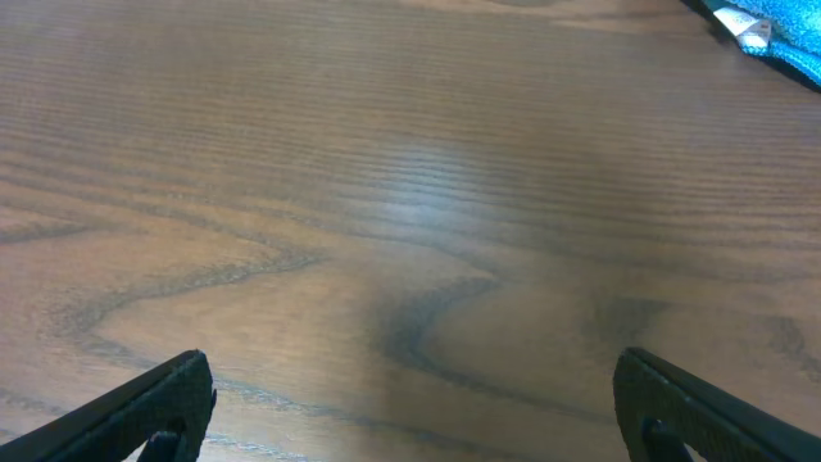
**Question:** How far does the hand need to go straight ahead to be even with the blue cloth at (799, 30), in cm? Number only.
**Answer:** 18.1

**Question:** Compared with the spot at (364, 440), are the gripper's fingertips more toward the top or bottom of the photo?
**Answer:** Top

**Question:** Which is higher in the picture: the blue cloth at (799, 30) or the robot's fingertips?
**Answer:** The blue cloth at (799, 30)

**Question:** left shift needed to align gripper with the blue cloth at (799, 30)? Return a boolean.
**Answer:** False

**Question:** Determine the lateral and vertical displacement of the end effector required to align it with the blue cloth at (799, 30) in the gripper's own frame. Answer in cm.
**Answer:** right: 21.4; up: 7.6

